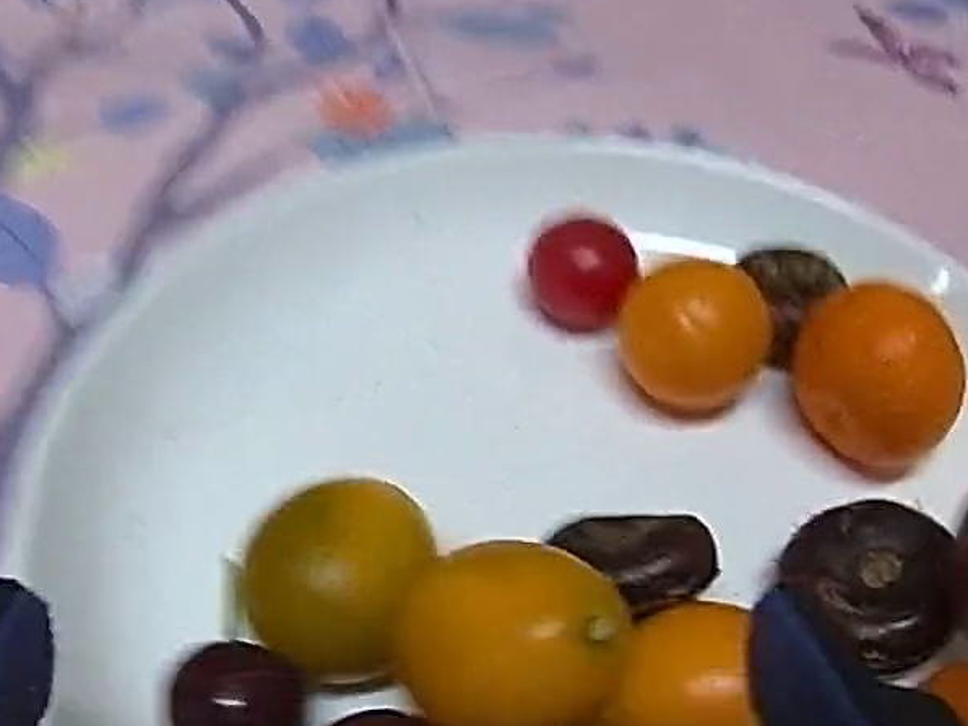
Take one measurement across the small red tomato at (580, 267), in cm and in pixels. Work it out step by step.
Real span ≈ 3.1 cm
Opposite edges: (550, 323), (606, 219)
Span in pixels = √((606 − 550)² + (323 − 219)²) = 118 px
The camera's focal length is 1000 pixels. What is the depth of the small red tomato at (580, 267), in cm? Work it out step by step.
Distance = focal length × real span ÷ span in pixels = 1000 × 3.1 ÷ 118 = 26.3 cm
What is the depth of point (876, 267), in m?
0.26
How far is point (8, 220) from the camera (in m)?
0.30
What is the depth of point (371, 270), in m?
0.27
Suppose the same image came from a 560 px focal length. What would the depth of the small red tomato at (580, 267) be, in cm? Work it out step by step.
Distance = focal length × real span ÷ span in pixels = 560 × 3.1 ÷ 118 = 14.7 cm
